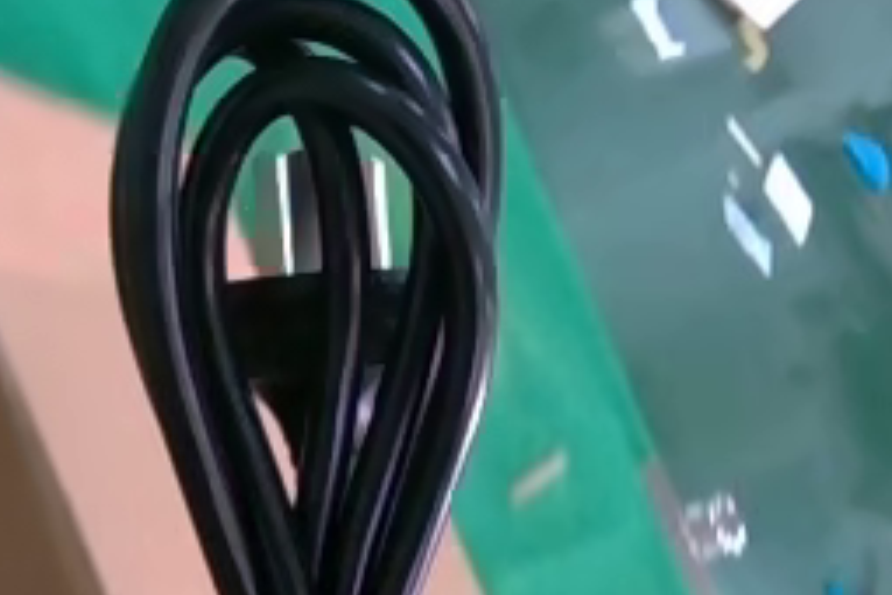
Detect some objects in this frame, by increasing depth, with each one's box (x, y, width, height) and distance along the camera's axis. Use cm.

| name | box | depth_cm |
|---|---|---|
| white paper sheet | [763, 154, 52, 91] | 374.9 |
| blue plastic piece | [843, 133, 49, 59] | 445.2 |

